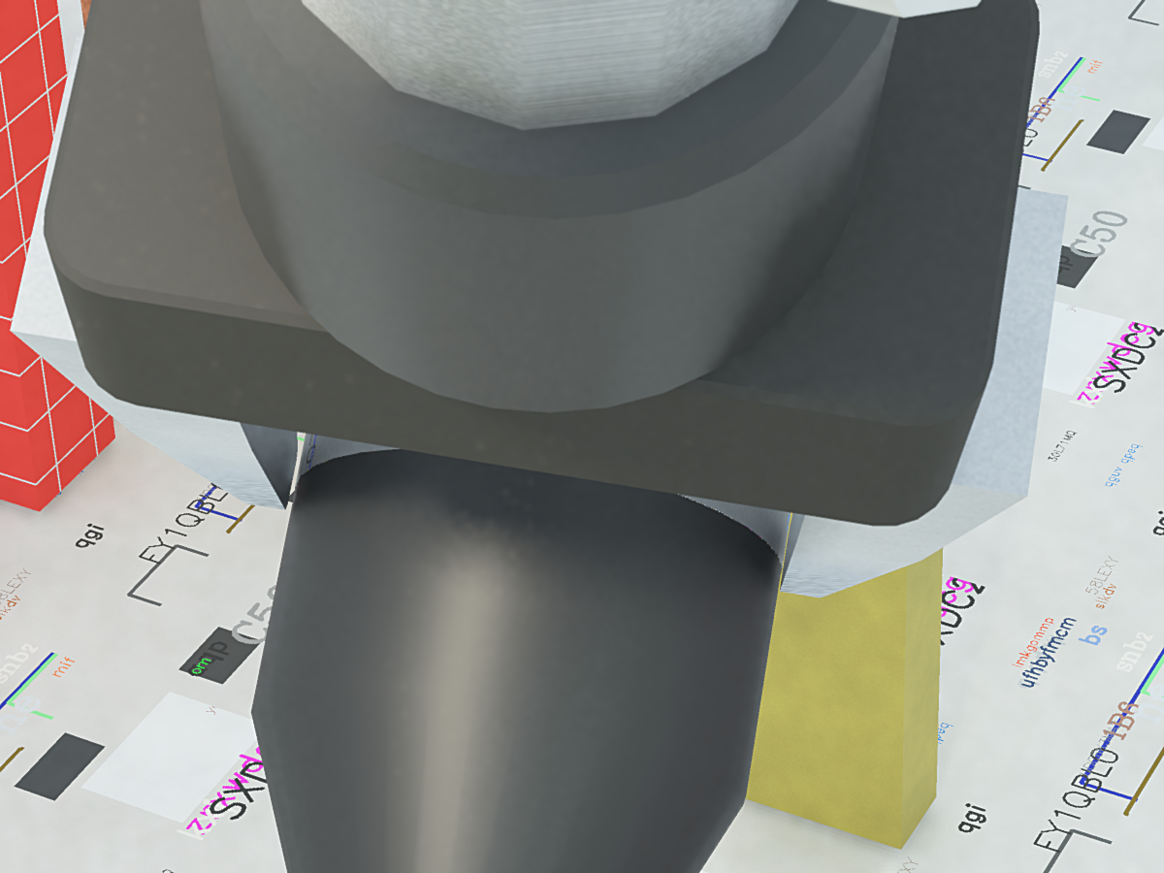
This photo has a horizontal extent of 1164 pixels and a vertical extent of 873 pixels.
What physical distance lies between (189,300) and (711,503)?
0.154m

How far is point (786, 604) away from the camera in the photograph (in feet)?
6.086

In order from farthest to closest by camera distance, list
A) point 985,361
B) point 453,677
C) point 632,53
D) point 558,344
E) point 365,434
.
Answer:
point 453,677 → point 365,434 → point 985,361 → point 558,344 → point 632,53

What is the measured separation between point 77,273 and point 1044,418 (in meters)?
1.798

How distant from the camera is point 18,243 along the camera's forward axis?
2065 mm

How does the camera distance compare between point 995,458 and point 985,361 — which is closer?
point 985,361

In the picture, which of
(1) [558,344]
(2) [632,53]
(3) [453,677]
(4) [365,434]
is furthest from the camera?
(3) [453,677]

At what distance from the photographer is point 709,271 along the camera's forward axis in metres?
0.392

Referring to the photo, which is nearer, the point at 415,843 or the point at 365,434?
the point at 365,434

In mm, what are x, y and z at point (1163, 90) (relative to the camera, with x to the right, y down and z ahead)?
(373, -222, 2477)

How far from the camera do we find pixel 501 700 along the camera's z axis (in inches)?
21.58

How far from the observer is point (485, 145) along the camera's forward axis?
36.7cm

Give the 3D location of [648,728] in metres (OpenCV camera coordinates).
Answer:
(0.010, 0.042, 0.554)

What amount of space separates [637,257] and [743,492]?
0.275 feet

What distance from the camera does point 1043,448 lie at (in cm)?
217.7

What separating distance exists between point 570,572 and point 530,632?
0.011 meters

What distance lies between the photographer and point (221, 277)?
43.0 centimetres

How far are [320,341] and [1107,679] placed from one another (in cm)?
161.6

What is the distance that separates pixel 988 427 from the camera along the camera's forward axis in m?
0.476

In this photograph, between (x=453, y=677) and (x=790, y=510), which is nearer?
(x=790, y=510)

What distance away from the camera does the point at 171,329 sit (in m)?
0.438

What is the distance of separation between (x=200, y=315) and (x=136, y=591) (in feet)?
5.529

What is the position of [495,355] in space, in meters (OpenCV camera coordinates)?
(-0.009, -0.009, 0.406)
